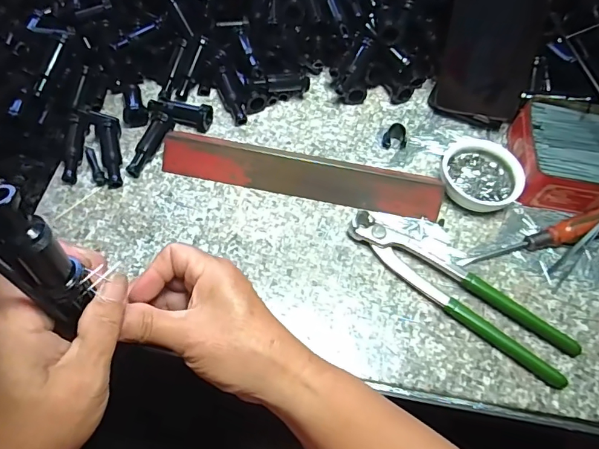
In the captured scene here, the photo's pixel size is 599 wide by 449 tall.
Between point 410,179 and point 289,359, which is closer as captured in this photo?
point 289,359

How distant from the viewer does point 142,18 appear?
495mm

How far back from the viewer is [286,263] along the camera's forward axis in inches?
15.51

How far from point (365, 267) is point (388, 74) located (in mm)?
227

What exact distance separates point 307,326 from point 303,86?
0.25 m

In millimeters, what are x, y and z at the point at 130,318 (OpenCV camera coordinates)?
(-98, 54, 263)

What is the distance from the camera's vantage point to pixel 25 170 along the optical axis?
434mm

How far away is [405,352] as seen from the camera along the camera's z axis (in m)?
0.37

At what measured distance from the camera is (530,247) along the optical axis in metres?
0.41

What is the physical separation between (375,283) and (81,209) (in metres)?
0.27

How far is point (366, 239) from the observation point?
39.9 centimetres

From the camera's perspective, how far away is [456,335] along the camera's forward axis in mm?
377

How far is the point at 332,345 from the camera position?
1.195 ft

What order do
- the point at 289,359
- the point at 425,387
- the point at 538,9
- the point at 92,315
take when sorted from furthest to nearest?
the point at 538,9
the point at 425,387
the point at 289,359
the point at 92,315

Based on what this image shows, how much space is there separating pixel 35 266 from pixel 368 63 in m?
0.39

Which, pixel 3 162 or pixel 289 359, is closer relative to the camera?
pixel 289 359

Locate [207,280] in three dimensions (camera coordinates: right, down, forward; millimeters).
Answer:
(-57, 34, 278)

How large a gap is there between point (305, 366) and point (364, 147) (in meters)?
0.26

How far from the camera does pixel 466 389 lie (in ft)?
1.17

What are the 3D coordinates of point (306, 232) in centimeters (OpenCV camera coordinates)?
(0.6, 0.7, 41.0)

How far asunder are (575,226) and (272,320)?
0.30 meters

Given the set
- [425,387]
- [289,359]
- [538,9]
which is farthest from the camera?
[538,9]

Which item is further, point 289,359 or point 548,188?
point 548,188
